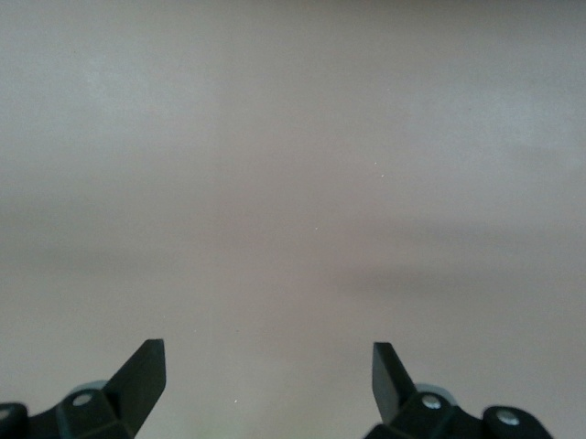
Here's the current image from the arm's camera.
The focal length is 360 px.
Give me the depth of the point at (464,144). around 55.2 cm
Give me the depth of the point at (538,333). around 62.1 cm
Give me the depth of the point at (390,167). around 55.8 cm
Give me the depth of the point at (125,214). around 57.0 cm
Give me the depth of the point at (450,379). around 63.9 cm
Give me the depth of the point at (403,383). around 11.5 cm
